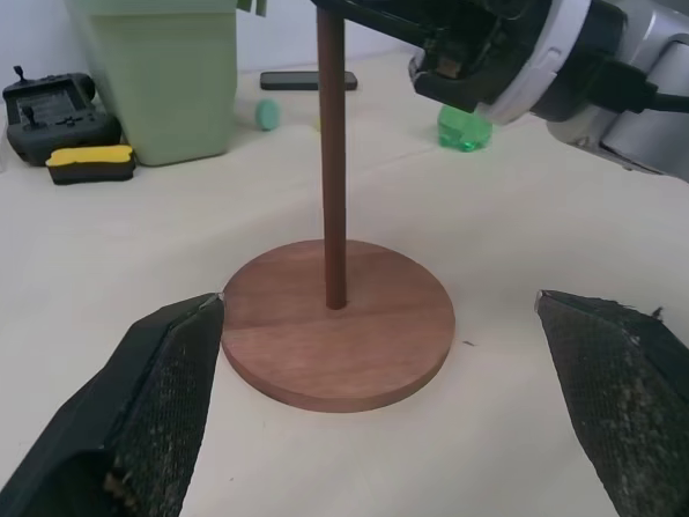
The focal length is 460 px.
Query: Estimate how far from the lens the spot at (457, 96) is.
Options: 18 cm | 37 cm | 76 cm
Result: 18 cm
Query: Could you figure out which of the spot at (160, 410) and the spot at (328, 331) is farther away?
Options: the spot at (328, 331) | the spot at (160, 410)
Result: the spot at (328, 331)
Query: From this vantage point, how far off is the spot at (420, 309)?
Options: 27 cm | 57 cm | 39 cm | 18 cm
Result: 27 cm
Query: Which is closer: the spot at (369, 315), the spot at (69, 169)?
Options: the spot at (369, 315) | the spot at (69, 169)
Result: the spot at (369, 315)
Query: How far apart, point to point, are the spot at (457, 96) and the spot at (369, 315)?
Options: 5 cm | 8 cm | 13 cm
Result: 13 cm
